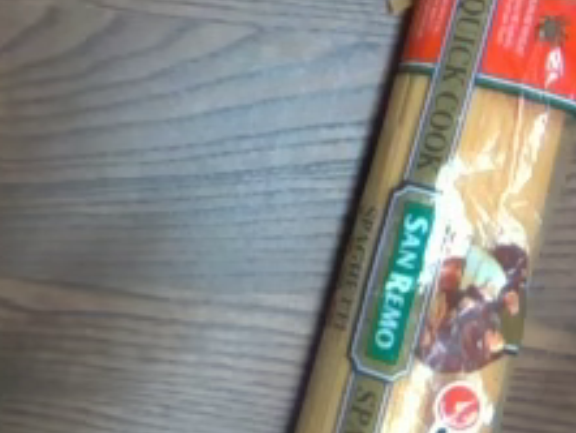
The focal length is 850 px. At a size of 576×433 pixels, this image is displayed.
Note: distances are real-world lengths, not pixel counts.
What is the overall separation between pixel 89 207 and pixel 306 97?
0.363 feet

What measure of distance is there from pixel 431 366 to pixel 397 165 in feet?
0.276

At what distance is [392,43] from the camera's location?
39.9 cm

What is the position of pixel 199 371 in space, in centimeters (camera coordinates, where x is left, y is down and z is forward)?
(4.1, 6.8, 38.4)

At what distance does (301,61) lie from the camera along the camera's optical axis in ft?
1.281

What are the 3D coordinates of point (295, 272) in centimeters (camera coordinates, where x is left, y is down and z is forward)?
(-0.2, 2.4, 39.2)

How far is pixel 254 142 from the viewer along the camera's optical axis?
1.269 ft

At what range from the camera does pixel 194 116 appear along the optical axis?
15.00 inches

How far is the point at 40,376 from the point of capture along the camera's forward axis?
370 mm

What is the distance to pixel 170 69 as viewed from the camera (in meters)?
0.378

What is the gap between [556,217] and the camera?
0.417m

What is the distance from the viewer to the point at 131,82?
37.5cm

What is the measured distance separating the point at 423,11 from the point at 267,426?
198 mm

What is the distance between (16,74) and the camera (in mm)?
364

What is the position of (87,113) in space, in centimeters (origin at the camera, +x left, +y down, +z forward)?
(9.1, -4.6, 37.1)

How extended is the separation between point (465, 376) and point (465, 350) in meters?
0.010

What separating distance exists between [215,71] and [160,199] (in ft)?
0.208

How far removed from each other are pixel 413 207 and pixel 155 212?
112mm
